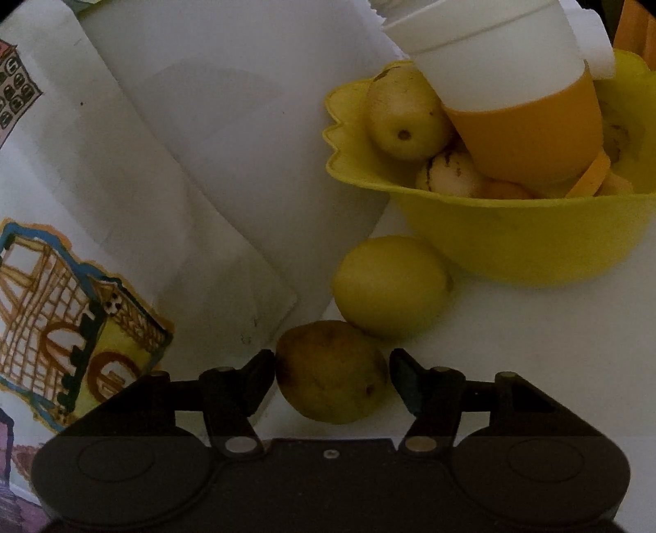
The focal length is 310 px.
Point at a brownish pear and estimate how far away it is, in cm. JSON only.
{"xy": [331, 371], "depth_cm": 12.4}
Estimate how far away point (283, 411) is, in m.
0.177
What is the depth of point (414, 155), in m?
0.158
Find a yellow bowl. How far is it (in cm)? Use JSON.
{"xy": [524, 233], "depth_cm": 8.8}
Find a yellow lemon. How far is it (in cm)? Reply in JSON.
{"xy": [390, 284], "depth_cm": 14.0}
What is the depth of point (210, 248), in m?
0.138
